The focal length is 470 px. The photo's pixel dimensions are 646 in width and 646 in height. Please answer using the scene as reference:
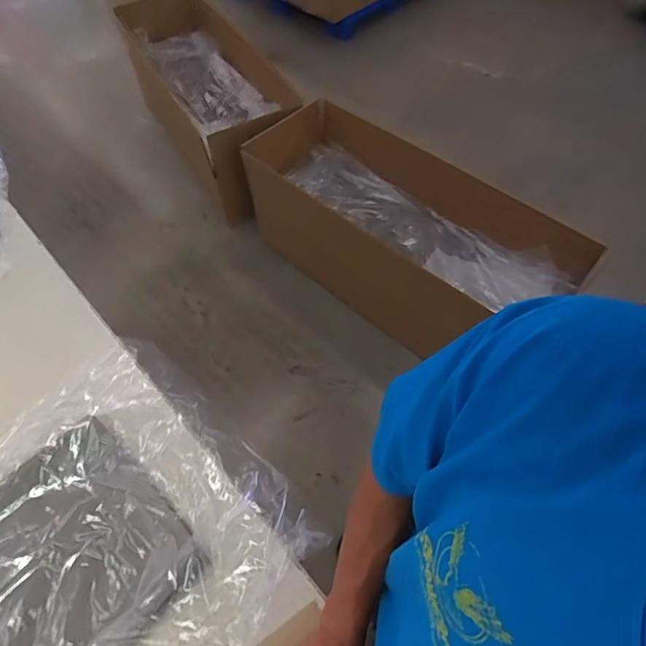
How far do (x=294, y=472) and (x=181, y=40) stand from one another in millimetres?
1836

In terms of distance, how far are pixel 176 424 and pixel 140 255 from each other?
1.39 meters

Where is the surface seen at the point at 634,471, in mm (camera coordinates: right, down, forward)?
(129, 62, 196)

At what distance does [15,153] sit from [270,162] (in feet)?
3.37

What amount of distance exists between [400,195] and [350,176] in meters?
0.20

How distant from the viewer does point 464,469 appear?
267 millimetres

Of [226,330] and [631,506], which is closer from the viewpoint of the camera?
[631,506]

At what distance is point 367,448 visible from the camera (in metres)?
1.39

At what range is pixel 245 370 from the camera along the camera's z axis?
1.51 metres

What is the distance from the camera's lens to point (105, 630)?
0.55 m

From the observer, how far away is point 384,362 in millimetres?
1673

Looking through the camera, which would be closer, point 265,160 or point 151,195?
point 265,160

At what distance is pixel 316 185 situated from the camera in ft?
5.45

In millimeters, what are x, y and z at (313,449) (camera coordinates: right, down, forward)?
(-27, 378, 1410)

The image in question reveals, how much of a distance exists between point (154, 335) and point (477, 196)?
117.4 cm

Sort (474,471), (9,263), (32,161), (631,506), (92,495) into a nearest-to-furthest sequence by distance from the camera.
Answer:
(631,506) → (474,471) → (92,495) → (9,263) → (32,161)

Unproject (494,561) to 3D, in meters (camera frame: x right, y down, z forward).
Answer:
(0.087, 0.121, 0.240)

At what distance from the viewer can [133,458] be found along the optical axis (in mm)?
645

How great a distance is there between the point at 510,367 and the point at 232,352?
140.6 cm

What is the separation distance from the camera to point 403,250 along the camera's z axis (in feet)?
4.92

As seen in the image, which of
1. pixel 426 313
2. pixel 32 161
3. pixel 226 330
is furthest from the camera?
pixel 32 161

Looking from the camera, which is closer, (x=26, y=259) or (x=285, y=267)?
(x=26, y=259)

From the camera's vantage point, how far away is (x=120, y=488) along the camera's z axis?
62.9cm
